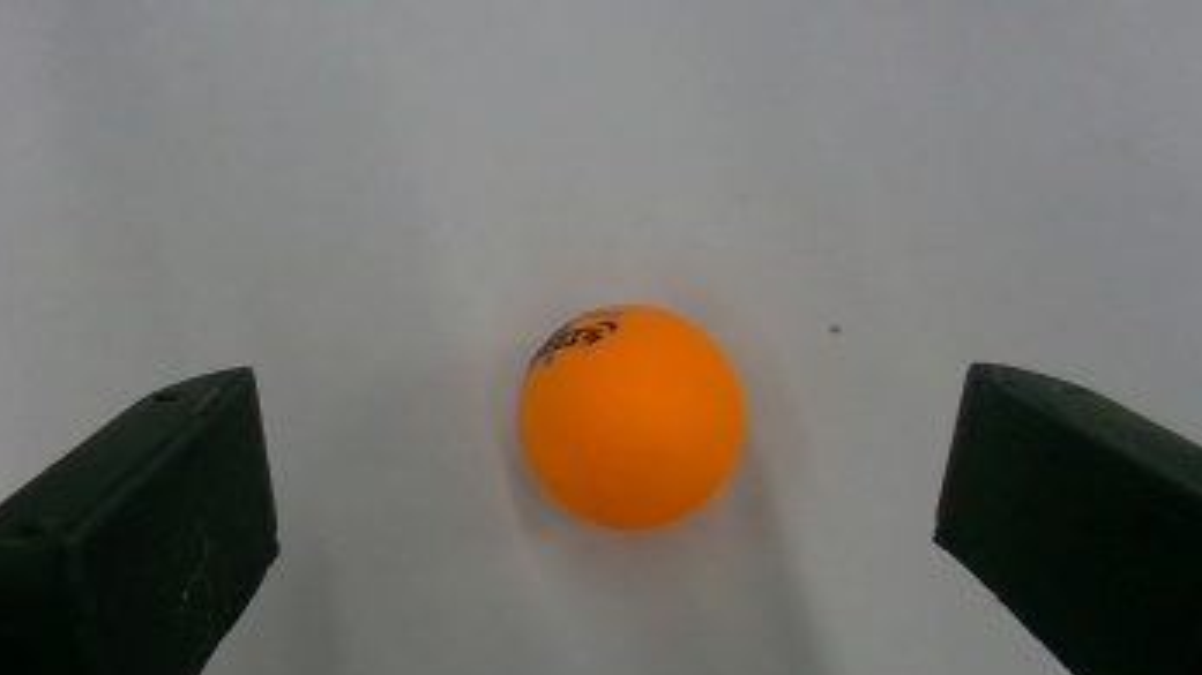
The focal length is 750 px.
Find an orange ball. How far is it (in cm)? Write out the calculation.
Position in the image: (632, 392)
Edge pixels: (517, 417), (739, 417)
Span in pixels = 739 - 517 = 222 px
Actual span ≈ 3.7 cm
Distance from the camera = focal length × actual span / span in pixels = 750 × 3.7 / 222 = 12.5 cm
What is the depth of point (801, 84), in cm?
16.4
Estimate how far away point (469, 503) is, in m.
0.151
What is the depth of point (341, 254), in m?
0.160
